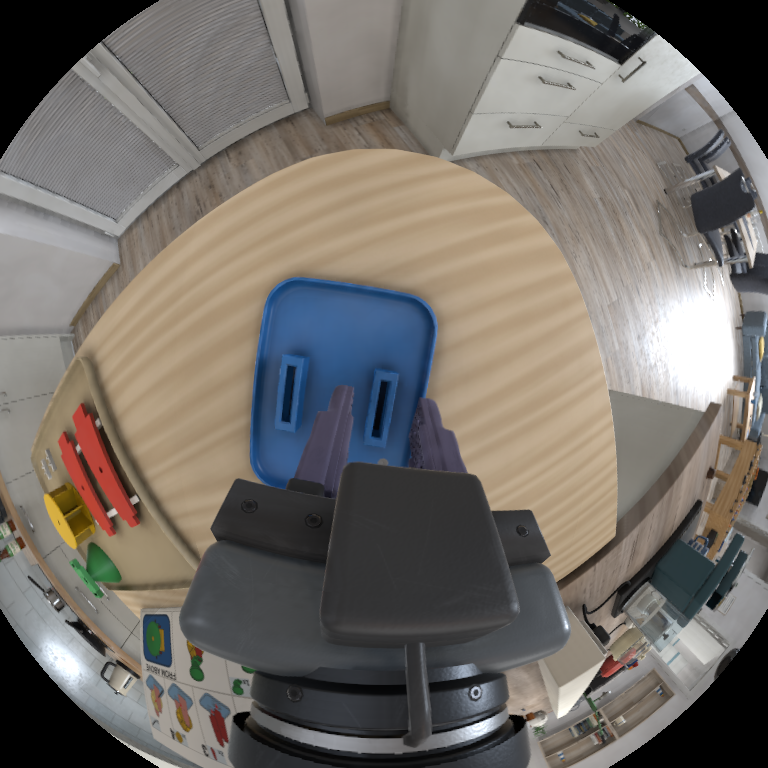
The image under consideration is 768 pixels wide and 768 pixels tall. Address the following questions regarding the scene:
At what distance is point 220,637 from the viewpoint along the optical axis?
0.091 ft

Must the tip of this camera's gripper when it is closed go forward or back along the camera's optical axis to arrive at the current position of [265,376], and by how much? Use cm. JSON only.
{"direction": "forward", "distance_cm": 3.8}

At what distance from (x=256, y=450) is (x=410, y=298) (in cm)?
17.2

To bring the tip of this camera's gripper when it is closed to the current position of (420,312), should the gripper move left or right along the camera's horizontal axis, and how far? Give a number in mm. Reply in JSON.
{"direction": "right", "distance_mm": 28}

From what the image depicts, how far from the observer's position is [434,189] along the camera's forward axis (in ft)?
0.611

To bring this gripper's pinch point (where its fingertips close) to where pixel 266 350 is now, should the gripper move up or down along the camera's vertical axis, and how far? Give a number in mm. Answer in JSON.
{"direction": "up", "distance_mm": 42}

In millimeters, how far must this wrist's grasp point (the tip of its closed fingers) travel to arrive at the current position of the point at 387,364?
53

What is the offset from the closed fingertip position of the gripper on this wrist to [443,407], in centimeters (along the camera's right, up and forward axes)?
(4.9, -0.2, 5.4)

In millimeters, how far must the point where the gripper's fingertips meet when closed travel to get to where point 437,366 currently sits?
72

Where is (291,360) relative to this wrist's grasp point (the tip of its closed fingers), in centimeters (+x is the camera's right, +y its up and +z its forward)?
(-6.3, 3.3, 1.9)

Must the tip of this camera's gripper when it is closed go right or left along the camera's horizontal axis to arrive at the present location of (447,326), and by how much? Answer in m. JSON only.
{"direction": "right", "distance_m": 0.050}

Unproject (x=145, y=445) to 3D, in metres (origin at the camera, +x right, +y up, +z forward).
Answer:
(-0.254, -0.065, 0.200)

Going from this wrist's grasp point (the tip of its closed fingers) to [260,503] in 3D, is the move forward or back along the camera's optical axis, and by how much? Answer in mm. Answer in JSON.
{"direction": "back", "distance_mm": 96}

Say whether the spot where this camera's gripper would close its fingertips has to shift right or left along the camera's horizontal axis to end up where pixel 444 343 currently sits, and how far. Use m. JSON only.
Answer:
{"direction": "right", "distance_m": 0.048}

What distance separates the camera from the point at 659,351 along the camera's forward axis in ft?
3.941

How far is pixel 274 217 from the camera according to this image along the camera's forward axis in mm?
182

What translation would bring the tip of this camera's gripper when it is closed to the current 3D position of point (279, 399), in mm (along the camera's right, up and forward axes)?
(-73, 6, 22)

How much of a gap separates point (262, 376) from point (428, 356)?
0.128 meters

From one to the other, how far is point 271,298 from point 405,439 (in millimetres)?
150

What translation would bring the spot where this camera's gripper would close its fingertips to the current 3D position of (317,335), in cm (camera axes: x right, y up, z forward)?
(-4.9, 5.3, 3.7)
